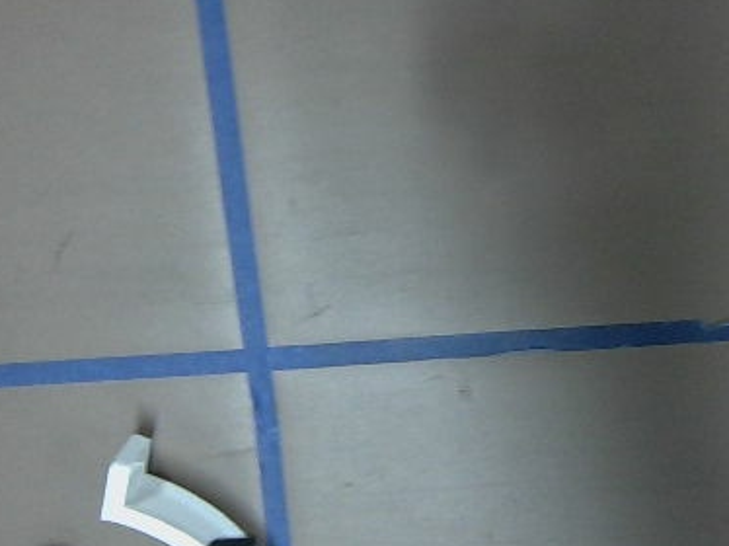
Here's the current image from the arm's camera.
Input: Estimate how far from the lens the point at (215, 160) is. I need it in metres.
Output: 0.346 m.
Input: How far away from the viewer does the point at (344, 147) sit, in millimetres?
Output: 339 mm.
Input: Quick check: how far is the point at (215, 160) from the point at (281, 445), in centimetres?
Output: 12.0 cm.
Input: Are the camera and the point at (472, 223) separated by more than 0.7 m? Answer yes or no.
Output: No.
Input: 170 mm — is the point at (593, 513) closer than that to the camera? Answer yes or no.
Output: No.
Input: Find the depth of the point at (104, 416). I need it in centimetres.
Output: 38.4 cm.
